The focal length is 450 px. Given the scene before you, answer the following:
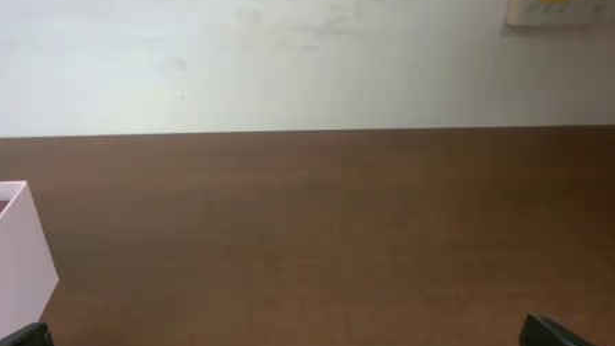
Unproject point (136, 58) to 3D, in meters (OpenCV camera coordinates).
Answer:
(-0.220, -0.147, 0.563)

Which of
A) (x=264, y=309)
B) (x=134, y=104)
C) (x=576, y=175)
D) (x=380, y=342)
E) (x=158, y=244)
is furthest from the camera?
(x=134, y=104)

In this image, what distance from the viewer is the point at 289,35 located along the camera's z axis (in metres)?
0.575

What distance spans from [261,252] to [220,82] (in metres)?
0.285

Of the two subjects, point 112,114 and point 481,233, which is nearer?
point 481,233

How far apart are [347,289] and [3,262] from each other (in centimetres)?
24.4

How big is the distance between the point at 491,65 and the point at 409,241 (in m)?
0.331

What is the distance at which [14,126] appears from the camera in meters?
0.582

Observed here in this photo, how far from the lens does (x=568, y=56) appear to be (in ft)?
2.067

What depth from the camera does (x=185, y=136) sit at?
60.5 cm

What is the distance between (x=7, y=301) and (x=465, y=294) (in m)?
0.327

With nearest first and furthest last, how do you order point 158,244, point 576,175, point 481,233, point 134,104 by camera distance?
point 158,244 < point 481,233 < point 576,175 < point 134,104

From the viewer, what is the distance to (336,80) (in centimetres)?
60.9

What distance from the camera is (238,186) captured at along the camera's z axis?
491 mm

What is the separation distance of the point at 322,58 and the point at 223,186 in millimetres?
223

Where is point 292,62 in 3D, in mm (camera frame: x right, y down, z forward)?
(-21, -144, 591)

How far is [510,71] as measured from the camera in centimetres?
63.2

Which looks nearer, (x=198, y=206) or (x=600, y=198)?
(x=198, y=206)

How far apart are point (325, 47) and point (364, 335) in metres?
0.387

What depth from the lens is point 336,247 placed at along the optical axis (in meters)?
0.403

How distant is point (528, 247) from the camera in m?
0.416

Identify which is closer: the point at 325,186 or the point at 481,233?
the point at 481,233

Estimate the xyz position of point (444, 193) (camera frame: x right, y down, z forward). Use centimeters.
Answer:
(14.6, 2.2, 49.5)
